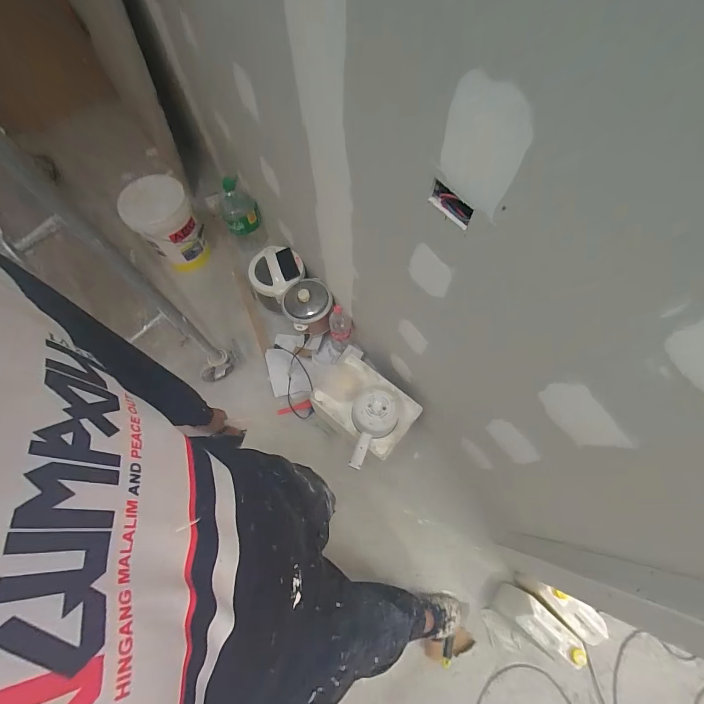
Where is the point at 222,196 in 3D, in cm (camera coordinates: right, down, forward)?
(-66.8, -80.0, 174.8)

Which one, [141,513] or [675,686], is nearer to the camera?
[141,513]

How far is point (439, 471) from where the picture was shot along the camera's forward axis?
1323 millimetres

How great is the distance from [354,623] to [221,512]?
405mm

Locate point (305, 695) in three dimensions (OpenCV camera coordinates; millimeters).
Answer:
(-62, 455, 449)

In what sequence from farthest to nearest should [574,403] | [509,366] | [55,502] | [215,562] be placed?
1. [509,366]
2. [574,403]
3. [215,562]
4. [55,502]

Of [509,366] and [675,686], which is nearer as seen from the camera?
[509,366]

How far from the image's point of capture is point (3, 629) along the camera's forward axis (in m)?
0.155

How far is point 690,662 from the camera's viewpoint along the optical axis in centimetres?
112.3

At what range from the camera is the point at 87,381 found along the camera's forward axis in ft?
0.831

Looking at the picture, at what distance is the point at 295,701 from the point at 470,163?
77.7 cm

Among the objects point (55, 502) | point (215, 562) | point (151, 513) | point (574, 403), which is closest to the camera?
point (55, 502)

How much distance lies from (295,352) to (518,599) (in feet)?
4.015

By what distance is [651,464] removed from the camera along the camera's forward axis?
86.1 centimetres

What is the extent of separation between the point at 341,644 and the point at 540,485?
85.1 centimetres

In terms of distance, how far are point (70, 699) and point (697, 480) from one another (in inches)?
44.56

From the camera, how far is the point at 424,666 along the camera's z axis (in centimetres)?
112.0

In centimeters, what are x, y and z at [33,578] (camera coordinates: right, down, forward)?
(-16.2, 11.5, 17.3)

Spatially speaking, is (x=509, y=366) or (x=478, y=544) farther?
(x=478, y=544)

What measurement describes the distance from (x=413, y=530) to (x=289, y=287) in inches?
44.05

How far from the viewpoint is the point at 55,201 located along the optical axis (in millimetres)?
649

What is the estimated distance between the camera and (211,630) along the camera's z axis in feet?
0.864

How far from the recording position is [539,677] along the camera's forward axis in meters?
1.136
